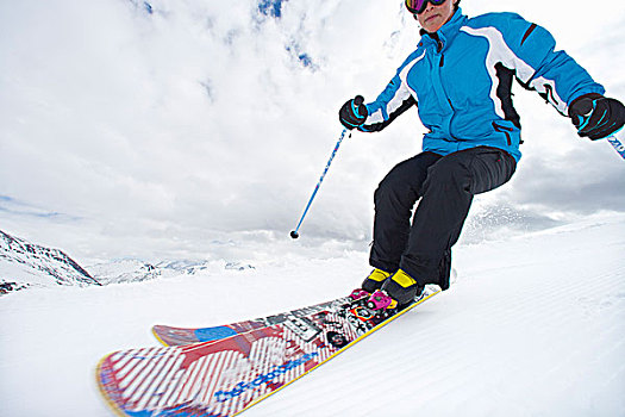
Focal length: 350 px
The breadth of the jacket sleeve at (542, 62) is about 0.2 m.
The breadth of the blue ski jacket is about 0.6 m.
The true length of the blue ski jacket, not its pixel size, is 0.8 m.
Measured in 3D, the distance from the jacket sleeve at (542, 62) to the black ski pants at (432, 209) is 0.7 m.
